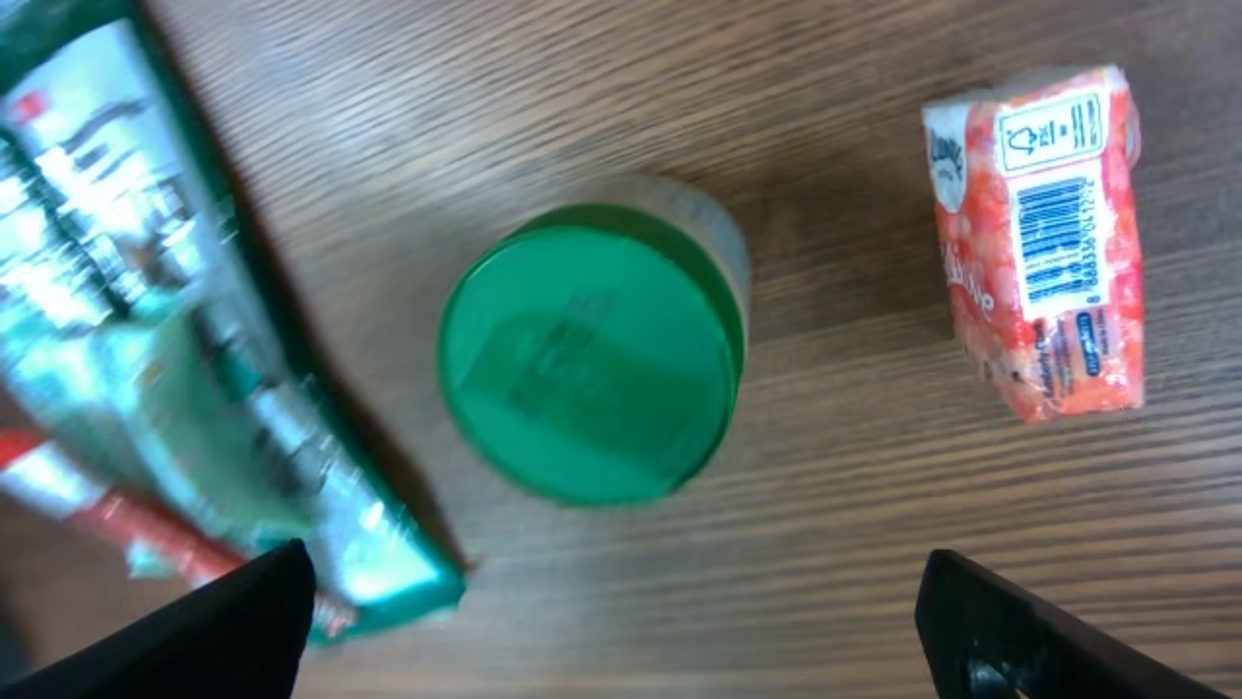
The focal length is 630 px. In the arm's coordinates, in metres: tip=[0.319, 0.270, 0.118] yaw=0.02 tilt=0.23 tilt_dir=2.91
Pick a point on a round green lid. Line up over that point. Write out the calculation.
Round green lid: pixel (592, 352)
Spot straight below the gripper: (660, 440)
Gap right in the image ≈ -0.015 m
Gap up in the image ≈ 0.018 m
Image right, in the arm's axes = (cos(yaw), sin(yaw)) = (cos(0.02), sin(0.02)) = (1.000, 0.020)
Image up, in the arm's axes = (-sin(yaw), cos(yaw)) = (-0.020, 1.000)
Move = gap right · image right + gap up · image up = -0.015 · (1.000, 0.020) + 0.018 · (-0.020, 1.000) = (-0.015, 0.018) m
Goal = tip + move = (0.319, 0.270) + (-0.015, 0.018) = (0.304, 0.288) m
Length of the move = √((-0.015)² + 0.018²) = 0.023 m
Lined up already (within 0.02 m)? 0.023 ≥ 0.02, so no
